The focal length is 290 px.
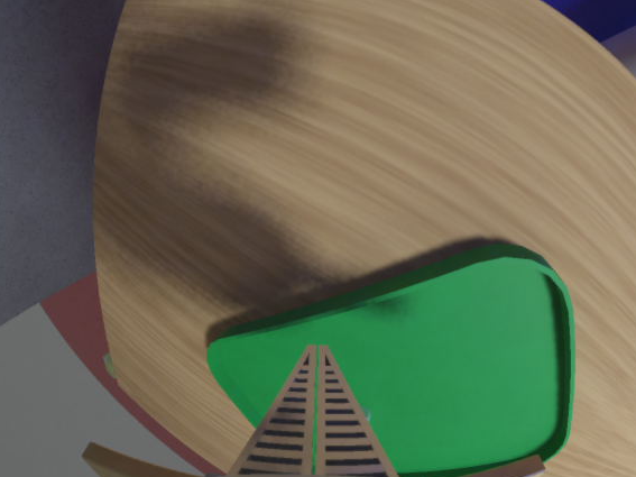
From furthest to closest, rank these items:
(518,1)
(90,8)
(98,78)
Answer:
(98,78), (90,8), (518,1)

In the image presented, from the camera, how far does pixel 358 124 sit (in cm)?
10.5

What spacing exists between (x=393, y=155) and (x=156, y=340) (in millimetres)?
236

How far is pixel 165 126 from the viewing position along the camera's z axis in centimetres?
13.8

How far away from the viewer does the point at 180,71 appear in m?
0.123

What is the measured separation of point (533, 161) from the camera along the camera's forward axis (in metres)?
0.084

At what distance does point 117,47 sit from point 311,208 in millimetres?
171

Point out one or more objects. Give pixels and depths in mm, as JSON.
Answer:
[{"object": "tray", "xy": [431, 360], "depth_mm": 123}]

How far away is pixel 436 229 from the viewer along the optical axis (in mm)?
107

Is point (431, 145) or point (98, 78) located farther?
point (98, 78)

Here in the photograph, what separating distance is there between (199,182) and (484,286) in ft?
0.464

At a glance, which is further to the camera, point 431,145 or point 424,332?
point 424,332

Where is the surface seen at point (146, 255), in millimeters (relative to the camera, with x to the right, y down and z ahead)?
(-119, 11, 181)

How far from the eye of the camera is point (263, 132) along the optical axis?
4.71 inches

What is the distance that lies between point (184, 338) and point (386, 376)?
149mm

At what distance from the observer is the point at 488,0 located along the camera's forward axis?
6.9cm

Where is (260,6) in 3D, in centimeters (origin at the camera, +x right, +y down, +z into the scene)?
(-2.4, -10.1, 9.9)

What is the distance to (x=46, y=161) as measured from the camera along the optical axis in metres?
0.294
